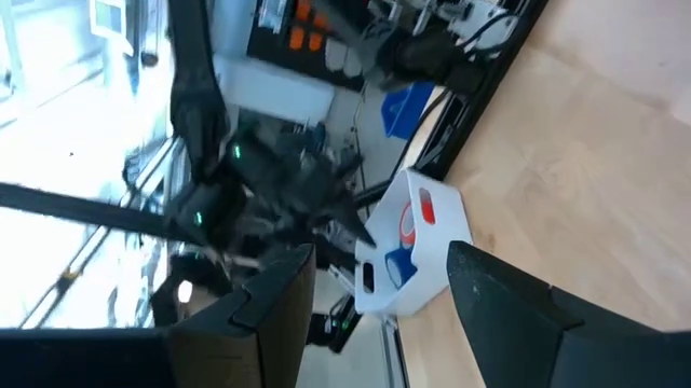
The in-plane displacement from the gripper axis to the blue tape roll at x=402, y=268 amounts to 6.6 centimetres to the right and 21.1 centimetres down.
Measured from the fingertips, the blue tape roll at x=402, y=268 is 39.5 centimetres away.
